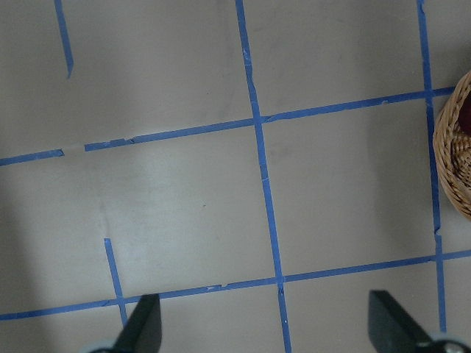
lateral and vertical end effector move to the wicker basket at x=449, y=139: 23.7 cm to the right, then 7.7 cm up.
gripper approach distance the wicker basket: 25.4 cm.
